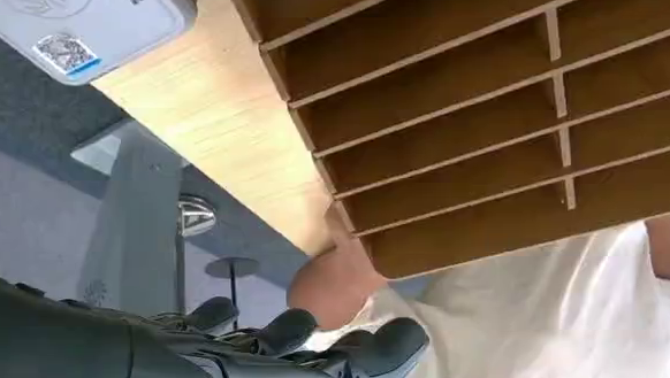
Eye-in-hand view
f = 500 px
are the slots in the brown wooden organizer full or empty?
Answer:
they look empty
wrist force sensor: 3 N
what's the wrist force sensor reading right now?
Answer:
the wrist force sensor reads 3 N.
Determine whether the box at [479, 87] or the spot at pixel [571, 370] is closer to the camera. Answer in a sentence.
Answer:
Between the box at [479, 87] and the spot at pixel [571, 370], the one closer to the camera is the box at [479, 87].
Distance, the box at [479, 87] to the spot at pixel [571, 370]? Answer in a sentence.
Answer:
The real-world distance between the box at [479, 87] and the spot at pixel [571, 370] is approximately 580mm.
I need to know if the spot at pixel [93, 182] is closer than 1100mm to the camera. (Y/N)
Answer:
N.
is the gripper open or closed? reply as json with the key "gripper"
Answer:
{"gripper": "open"}
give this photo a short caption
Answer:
robot hand near a wooden shelf organizer
